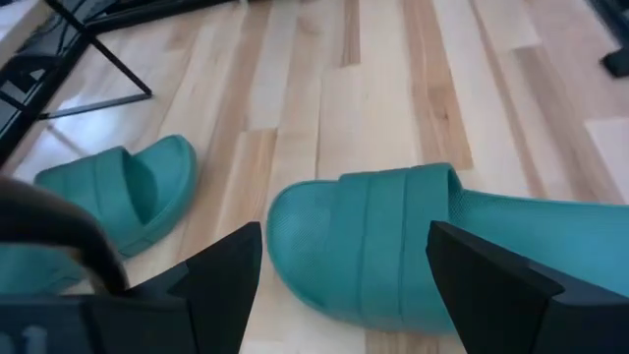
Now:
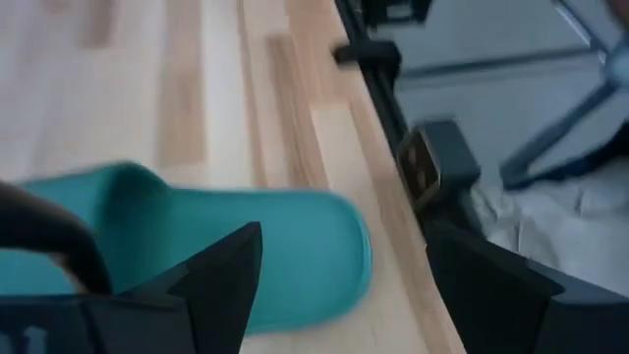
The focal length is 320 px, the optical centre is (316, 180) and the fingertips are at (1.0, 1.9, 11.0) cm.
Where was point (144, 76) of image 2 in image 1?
[396, 87]
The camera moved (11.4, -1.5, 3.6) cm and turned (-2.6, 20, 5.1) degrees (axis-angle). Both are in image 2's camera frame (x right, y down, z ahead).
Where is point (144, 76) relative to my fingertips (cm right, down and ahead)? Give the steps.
Match in image 1: (396, 87)
Lens distortion: small
With the camera's turn undone = (396, 87) rotated by (2.6, -20, -5.1) degrees = (274, 71)
Disparity in x = 274 − 144 = 130 px
Pixels from centre = 274 − 316 = -42 px
Depth = (focal length × move right − pixels from centre × move ahead) ÷ disparity = (320 × 11.4 − (-42) × 3.6) ÷ 130 = (3648 − (-151.2)) ÷ 130 = 3799.2 ÷ 130 = 29.2 cm
Right of the camera ≈ -15.9 cm
Down from the camera ≈ -9.7 cm
From the fingertips = (right, down, depth) − fingertips = (-15.9, -9.7, 29.2) − (1.0, 1.9, 11.0) = (-16.9, -11.6, 18.2) cm
Between the fingers? no
